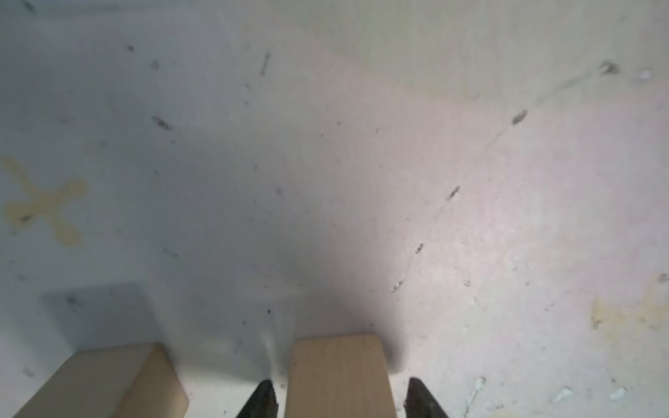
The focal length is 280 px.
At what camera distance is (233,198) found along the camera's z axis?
0.237ft

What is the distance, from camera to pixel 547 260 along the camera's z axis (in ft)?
0.268

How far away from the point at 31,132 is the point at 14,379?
8.3cm

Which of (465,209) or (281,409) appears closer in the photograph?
(465,209)

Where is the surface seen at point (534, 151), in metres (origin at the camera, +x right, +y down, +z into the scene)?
(0.050, -0.013, 0.070)

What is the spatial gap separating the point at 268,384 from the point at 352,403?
0.101 feet

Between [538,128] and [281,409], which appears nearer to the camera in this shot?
[538,128]

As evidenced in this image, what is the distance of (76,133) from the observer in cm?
6.6

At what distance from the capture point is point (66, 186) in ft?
0.230

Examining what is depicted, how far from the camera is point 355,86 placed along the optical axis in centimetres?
6.4

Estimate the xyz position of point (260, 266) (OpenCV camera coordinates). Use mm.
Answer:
(-21, 16, 79)

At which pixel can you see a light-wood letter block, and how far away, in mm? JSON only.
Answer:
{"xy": [339, 384], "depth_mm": 75}

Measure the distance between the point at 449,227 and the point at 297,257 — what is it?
0.043 m

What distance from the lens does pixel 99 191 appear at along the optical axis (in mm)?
71

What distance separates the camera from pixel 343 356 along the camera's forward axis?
83 mm

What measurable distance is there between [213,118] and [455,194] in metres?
0.062

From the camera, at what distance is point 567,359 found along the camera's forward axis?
0.317 ft
